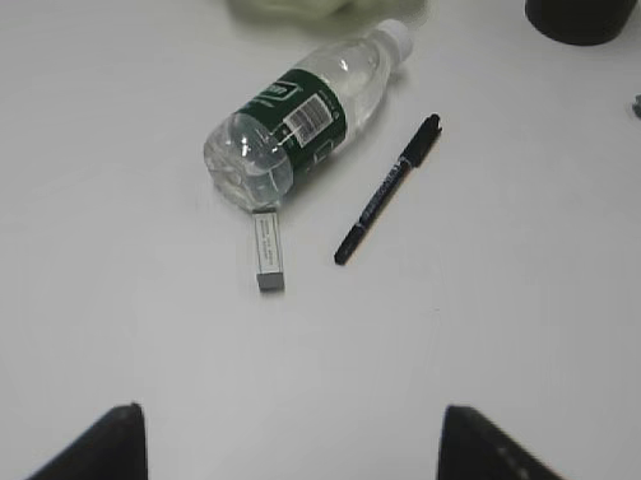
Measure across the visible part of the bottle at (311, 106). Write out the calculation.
Real size ≈ 5.6 cm
Edges: (283, 76), (345, 143)
Apparent size = sqrt((345 - 283)^2 + (143 - 76)^2) = 91 px
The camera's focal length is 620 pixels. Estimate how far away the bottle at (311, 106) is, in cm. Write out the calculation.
Depth = focal length * real size / apparent size = 620 * 5.6 / 91 = 38.2 cm
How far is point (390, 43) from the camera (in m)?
0.433
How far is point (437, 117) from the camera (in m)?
0.425
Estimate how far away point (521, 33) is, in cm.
49.2
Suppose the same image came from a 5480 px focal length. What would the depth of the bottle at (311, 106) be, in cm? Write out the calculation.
Depth = focal length * real size / apparent size = 5480 * 5.6 / 91 = 337.2 cm
